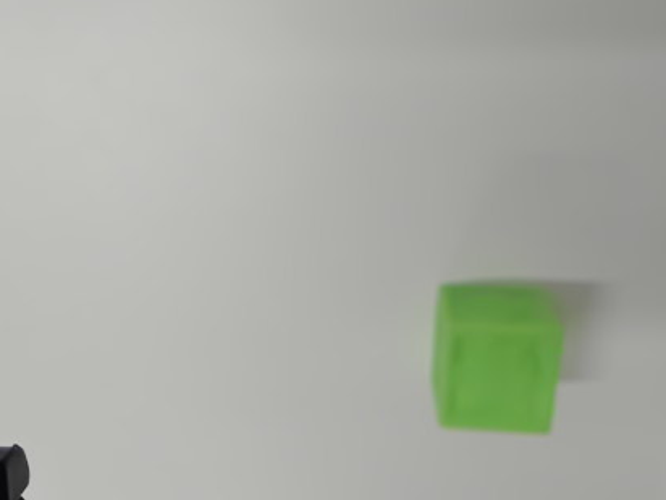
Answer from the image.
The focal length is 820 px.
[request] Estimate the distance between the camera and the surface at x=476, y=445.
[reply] 44.5 cm
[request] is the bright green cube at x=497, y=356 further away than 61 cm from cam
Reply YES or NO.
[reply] NO
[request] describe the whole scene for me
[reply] A green block sits on a plain, pale grey surface, toward the lower right, with a soft shadow beside it. A small black part, probably the gripper, shows at the bottom left corner. The rest of the surface is empty.
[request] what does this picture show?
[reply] It's a slightly blurry view of a green block on a plain grey surface, with a bit of something black at the lower left edge.
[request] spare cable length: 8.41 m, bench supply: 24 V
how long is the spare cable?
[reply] 8.41 m
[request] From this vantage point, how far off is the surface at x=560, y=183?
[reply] 40.1 cm
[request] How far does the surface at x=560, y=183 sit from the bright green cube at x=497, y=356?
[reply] 9.4 cm
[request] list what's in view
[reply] A green block on a pale grey surface, and a black part poking in at the bottom left corner.
